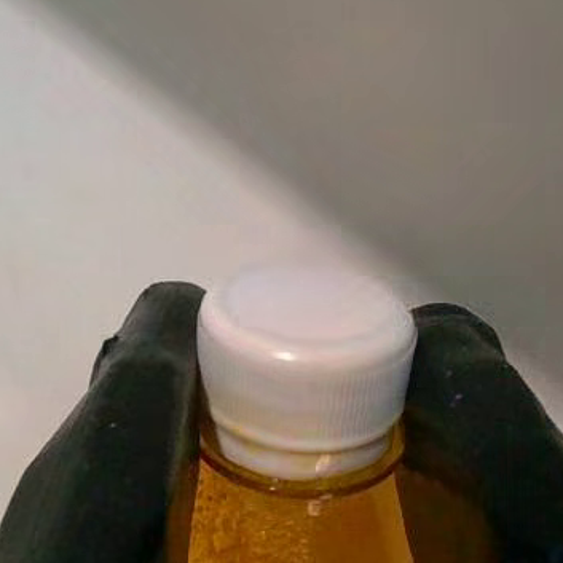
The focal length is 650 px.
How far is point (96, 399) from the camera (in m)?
0.065
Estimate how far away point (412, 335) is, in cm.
7.6
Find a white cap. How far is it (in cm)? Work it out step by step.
Position in the image: (305, 345)
Endpoints: (201, 371), (409, 371)
Apparent size = 409 - 201 = 208 px
True size ~ 2.4 cm
Depth = focal length * true size / apparent size = 650 * 2.4 / 208 = 7.5 cm
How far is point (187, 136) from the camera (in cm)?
14.0
